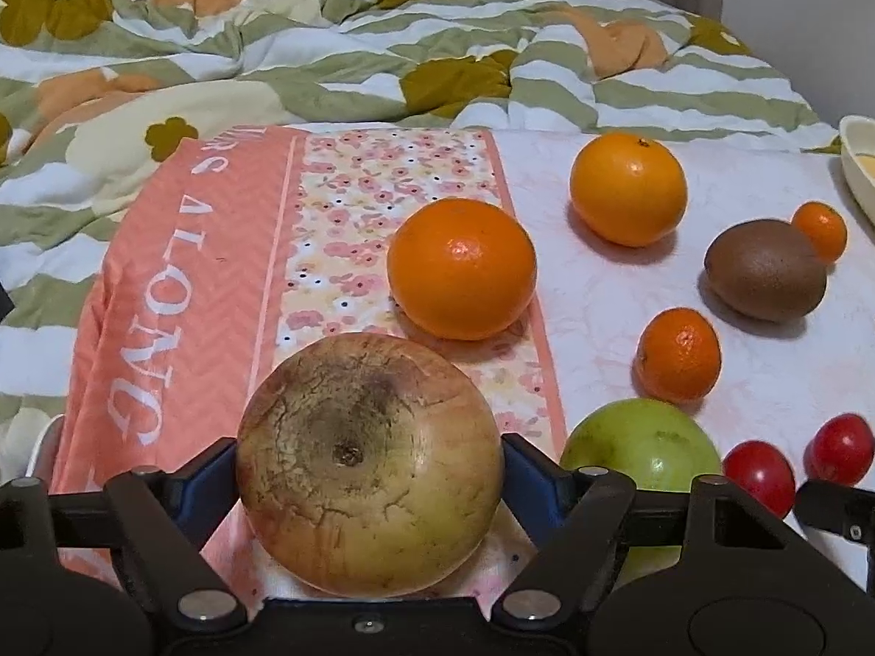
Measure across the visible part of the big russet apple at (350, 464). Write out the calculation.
Real size: about 6.5 cm
Edge pixels: (237, 464), (504, 464)
Size in the image = 504 - 237 = 267 px
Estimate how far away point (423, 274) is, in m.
0.19
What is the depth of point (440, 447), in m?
0.12
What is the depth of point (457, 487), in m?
0.12
